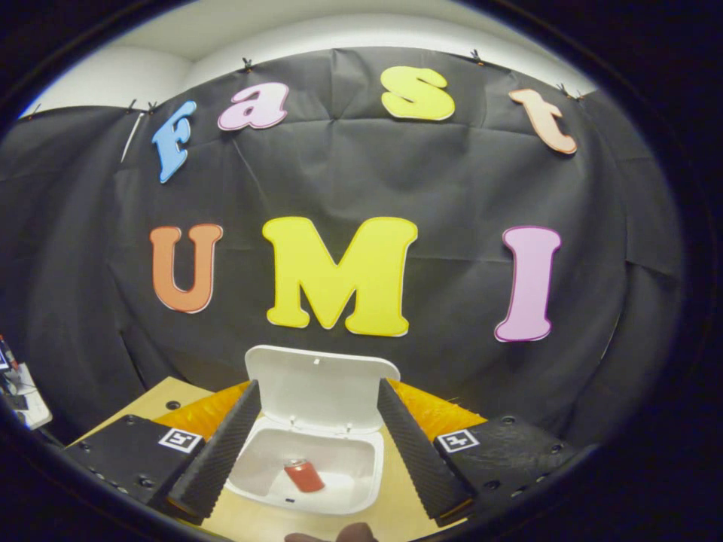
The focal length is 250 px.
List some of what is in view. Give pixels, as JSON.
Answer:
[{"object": "bin", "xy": [259, 482]}]

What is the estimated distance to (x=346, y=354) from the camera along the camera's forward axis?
551 mm

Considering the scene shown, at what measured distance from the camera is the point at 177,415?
6.7 cm

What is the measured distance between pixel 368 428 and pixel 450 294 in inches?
13.86

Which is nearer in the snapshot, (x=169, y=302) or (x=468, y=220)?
(x=468, y=220)

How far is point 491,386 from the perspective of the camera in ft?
1.727

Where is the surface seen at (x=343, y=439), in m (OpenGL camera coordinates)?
(-0.013, -0.293, -0.288)

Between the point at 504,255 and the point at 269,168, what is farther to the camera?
the point at 269,168

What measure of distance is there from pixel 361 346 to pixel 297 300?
0.194m

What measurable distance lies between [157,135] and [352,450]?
1231 millimetres

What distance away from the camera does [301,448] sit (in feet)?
0.962

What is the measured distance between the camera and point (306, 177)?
1.706ft

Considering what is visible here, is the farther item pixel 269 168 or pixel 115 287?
pixel 115 287

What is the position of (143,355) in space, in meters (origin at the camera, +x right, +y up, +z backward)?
(-0.870, -0.394, -0.620)

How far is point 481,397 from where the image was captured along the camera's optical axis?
1.767ft

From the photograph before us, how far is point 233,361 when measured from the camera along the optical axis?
576 millimetres

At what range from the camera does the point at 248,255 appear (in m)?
0.549

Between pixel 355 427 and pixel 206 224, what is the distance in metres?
0.646
